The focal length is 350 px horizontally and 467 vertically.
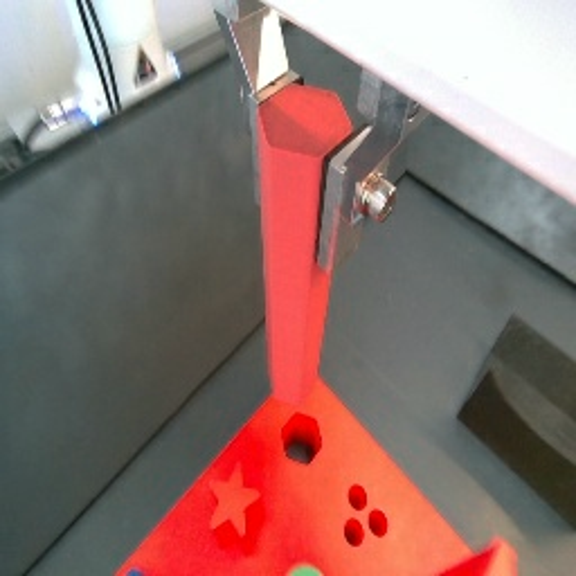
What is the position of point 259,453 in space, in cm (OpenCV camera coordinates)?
(-1.8, 10.3, 29.7)

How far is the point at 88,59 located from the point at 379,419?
488 mm

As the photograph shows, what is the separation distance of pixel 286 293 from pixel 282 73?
0.243 feet

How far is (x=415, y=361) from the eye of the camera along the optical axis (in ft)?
1.298

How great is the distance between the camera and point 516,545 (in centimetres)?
30.8

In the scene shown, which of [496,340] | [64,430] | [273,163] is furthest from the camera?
[496,340]

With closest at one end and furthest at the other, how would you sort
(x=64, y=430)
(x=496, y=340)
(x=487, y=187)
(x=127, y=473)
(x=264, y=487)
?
(x=264, y=487), (x=64, y=430), (x=127, y=473), (x=496, y=340), (x=487, y=187)

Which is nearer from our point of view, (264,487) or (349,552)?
(349,552)

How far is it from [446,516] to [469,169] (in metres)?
0.359

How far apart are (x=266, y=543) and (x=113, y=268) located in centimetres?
22.5

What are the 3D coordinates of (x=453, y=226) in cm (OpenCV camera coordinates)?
(24.5, -6.9, 50.0)

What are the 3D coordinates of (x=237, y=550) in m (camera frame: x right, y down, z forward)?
(-0.033, 0.146, 0.263)

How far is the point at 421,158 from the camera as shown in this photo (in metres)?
0.536

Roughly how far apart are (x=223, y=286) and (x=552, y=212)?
424 mm

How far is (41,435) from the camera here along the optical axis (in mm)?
298

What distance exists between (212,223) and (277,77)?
25.7 cm

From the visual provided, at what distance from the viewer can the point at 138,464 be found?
1.117 feet

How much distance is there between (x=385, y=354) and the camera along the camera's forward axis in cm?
40.0

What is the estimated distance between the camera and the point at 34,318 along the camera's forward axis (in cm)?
29.6

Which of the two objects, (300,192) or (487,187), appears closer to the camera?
(300,192)

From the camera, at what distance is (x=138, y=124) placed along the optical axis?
340 millimetres

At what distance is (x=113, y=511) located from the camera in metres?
0.320

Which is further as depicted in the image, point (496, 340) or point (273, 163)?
point (496, 340)
